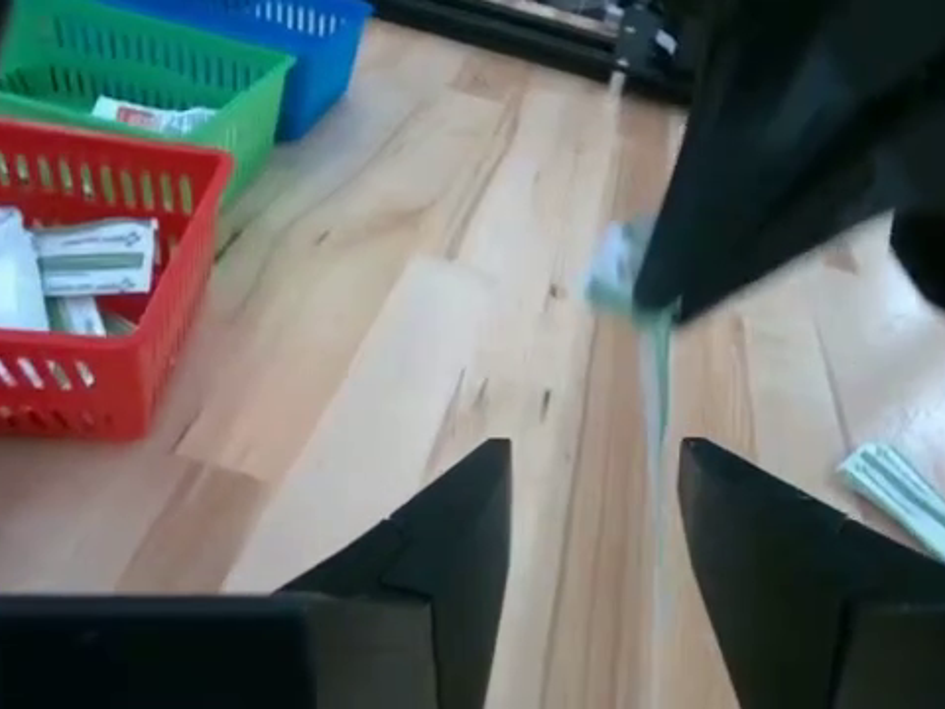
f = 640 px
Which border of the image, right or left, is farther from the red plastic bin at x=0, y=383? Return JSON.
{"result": "right"}
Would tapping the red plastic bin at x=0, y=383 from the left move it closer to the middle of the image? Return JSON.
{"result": "yes"}
